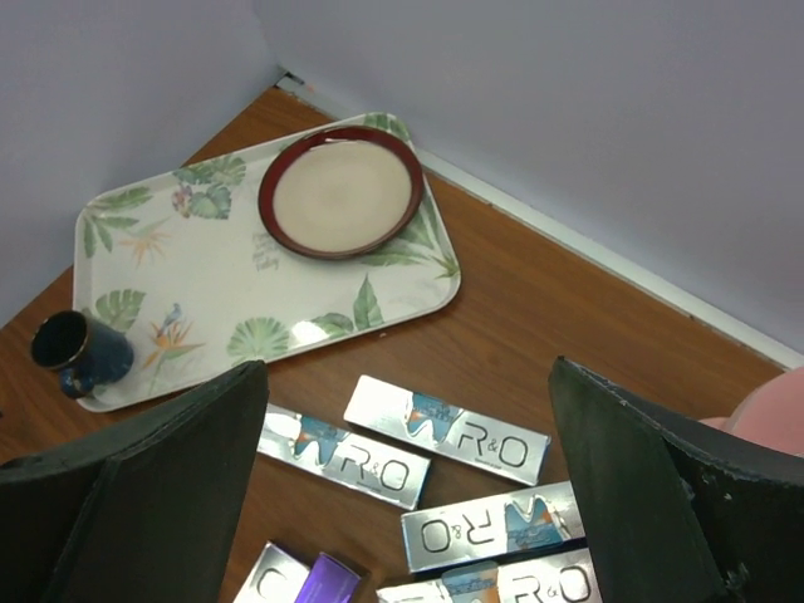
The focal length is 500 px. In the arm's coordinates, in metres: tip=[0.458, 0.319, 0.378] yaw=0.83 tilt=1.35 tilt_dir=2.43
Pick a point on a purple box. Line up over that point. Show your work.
Purple box: pixel (331, 583)
Spot straight below the gripper: (448, 498)
Offset right in the image ≈ -0.098 m
Offset up in the image ≈ -0.071 m
Image right, in the arm's axes = (cos(yaw), sin(yaw)) = (cos(0.83), sin(0.83)) = (0.675, 0.738)
Image up, in the arm's axes = (-sin(yaw), cos(yaw)) = (-0.738, 0.675)
Move = offset right × image right + offset up × image up = -0.098 × (0.675, 0.738) + (-0.071) × (-0.738, 0.675) = (-0.014, -0.120) m
Target = tip + move = (0.458, 0.319) + (-0.014, -0.120) = (0.444, 0.199) m
Length of the move = √((-0.014)² + (-0.120)²) = 0.121 m
Lined up before the move (within 0.02 m)? 0.121 ≥ 0.02, so no
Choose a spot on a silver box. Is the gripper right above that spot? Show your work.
Silver box: pixel (504, 449)
Spot straight below the gripper: (448, 498)
Offset right in the image ≈ 0.052 m
Offset up in the image ≈ 0.038 m
Image right, in the arm's axes = (cos(yaw), sin(yaw)) = (cos(0.83), sin(0.83)) = (0.675, 0.738)
Image up, in the arm's axes = (-sin(yaw), cos(yaw)) = (-0.738, 0.675)
Move = offset right × image right + offset up × image up = 0.052 × (0.675, 0.738) + 0.038 × (-0.738, 0.675) = (0.007, 0.064) m
Target = tip + move = (0.458, 0.319) + (0.007, 0.064) = (0.465, 0.383) m
Length of the move = √(0.007² + 0.064²) = 0.064 m
Lined up (within 0.02 m)? 0.064 ≥ 0.02, so no
